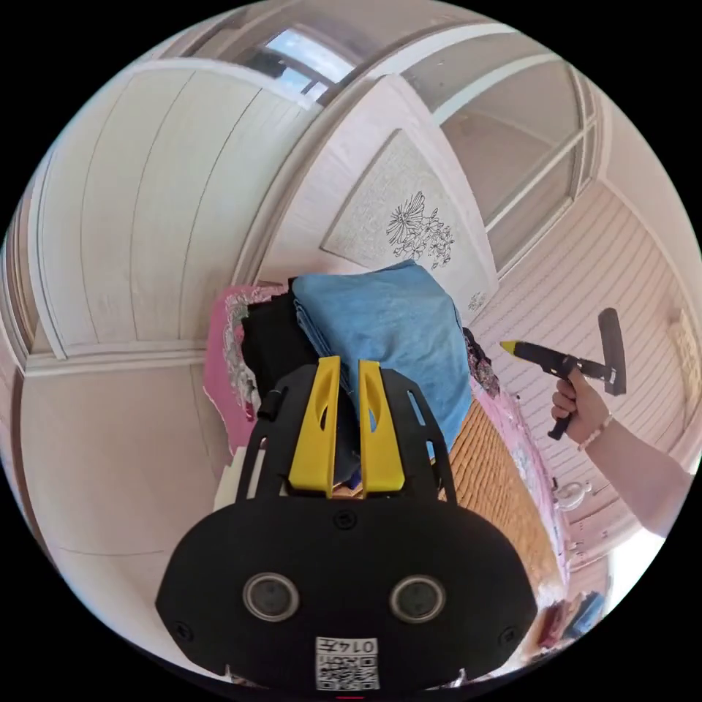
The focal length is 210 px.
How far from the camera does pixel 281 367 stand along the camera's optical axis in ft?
0.739

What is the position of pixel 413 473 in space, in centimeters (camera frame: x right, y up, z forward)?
(2.1, -3.9, 6.2)

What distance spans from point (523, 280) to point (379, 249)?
1.923 m

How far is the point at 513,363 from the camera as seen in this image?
5.555 feet

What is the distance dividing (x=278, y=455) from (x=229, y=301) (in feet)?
1.443

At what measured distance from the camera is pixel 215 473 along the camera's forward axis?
563 millimetres

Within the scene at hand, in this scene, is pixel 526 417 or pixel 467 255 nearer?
pixel 467 255

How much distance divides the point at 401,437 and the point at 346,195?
502 millimetres

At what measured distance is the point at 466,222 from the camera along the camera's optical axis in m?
0.665

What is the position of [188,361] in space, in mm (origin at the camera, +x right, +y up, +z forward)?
(-719, -17, 731)

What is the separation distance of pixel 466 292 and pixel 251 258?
4.247 ft

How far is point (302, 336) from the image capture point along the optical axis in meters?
0.233

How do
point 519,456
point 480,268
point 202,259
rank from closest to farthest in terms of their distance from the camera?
point 202,259, point 519,456, point 480,268

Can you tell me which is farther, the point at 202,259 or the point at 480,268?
the point at 480,268

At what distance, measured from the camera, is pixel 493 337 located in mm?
1821

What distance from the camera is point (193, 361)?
74.9 centimetres

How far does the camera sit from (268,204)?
36.9 cm

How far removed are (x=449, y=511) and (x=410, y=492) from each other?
0.015m

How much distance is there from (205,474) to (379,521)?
80.5 centimetres

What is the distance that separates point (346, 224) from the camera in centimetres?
44.4

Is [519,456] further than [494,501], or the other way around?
[519,456]

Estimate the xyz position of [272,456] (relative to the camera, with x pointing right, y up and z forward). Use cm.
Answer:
(-2.9, -3.6, 6.6)

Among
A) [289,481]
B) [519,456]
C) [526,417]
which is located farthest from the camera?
[526,417]
